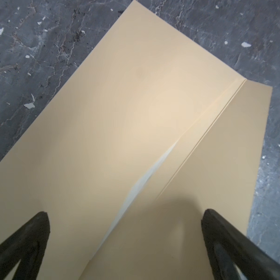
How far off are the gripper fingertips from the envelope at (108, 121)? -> roughly 6.7cm
